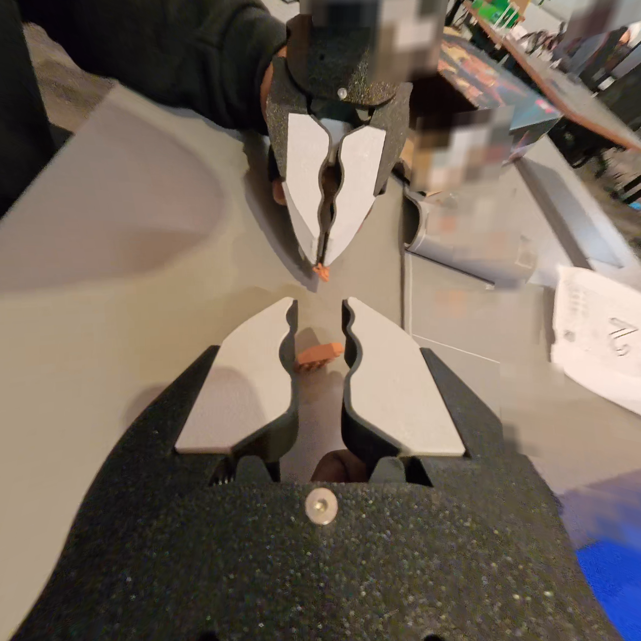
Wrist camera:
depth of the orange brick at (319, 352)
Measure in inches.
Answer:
6.7 in
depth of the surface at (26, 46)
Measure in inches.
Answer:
6.5 in
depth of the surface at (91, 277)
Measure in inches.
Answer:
6.5 in
